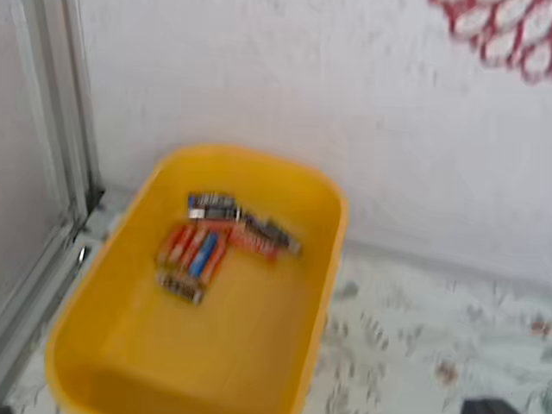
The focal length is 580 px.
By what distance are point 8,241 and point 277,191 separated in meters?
0.222

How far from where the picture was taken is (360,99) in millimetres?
455

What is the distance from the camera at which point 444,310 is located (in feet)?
1.542

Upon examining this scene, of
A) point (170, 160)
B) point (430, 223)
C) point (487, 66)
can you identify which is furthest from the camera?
point (430, 223)

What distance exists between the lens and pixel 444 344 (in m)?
0.449

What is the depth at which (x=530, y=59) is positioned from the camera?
402mm

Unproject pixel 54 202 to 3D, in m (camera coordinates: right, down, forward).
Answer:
(-0.201, -0.007, 0.524)

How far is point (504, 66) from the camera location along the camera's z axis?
16.14 inches

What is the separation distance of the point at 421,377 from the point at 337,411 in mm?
65

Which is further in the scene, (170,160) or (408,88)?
(170,160)

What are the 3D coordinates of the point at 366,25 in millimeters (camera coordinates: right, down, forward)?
(64, -125, 411)

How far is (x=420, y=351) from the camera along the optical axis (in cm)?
44.5

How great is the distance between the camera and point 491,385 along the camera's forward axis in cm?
43.2

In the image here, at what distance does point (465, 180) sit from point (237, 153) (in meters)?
0.188

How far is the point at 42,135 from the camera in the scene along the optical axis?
0.488 m

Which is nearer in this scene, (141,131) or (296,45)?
(296,45)

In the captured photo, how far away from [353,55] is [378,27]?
3.0 cm

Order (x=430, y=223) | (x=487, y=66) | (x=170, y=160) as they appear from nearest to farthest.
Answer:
(x=487, y=66)
(x=170, y=160)
(x=430, y=223)

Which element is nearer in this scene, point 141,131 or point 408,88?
point 408,88

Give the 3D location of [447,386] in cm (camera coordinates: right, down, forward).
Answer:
(11.6, 11.1, 42.9)

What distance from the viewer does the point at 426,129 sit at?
46.0cm

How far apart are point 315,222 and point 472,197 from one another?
0.132 meters

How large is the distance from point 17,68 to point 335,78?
9.74 inches
